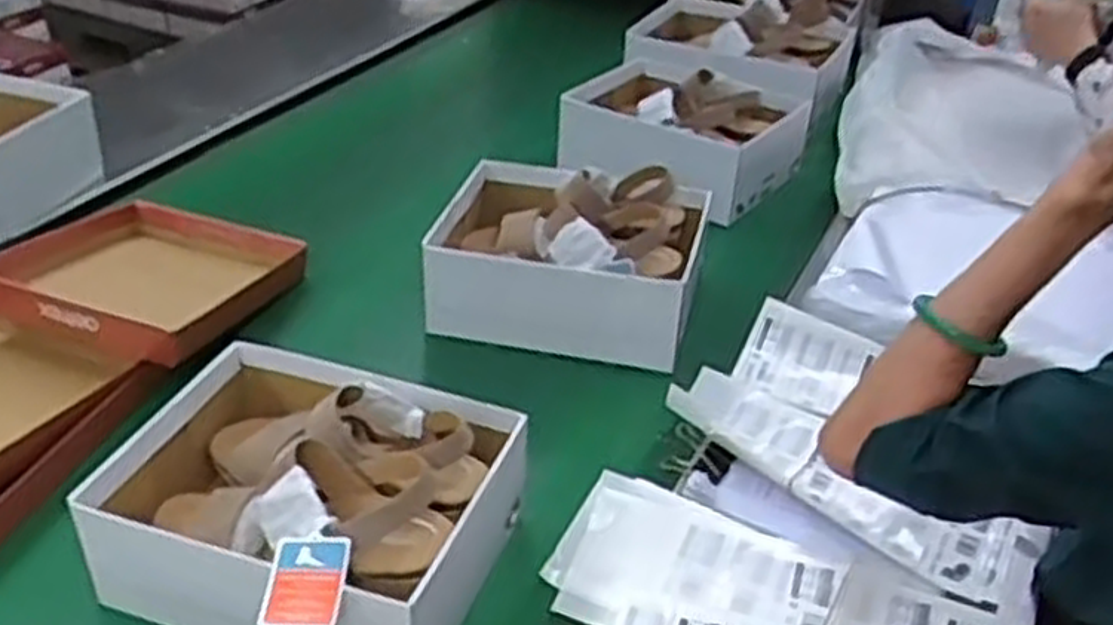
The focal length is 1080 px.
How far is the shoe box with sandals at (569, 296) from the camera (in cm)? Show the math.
Edges: (420, 241), (695, 287)
Actual span: about 29.0 cm
Span in pixels = sqrt((695 - 420)^2 + (287 - 241)^2) = 279 px
Depth = focal length * actual span / span in pixels = 1080 * 29.0 / 279 = 112.3 cm
